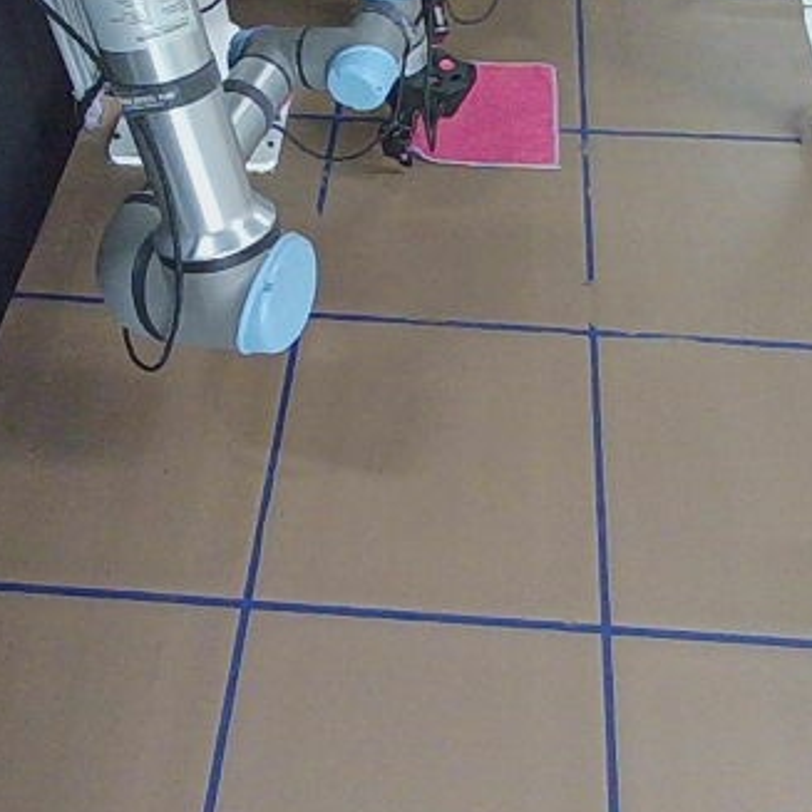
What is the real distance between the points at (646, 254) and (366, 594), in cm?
63.5
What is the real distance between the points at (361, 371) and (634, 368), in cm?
36.0
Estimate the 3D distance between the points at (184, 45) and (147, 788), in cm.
71.2
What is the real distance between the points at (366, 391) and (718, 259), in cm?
54.6
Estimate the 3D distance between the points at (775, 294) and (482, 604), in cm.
61.3
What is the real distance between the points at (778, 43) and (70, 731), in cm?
150.0
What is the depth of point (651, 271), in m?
1.302
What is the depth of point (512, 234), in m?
1.342
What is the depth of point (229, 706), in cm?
96.2
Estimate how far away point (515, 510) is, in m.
1.086
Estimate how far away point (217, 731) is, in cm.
94.6
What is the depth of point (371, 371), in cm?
120.1
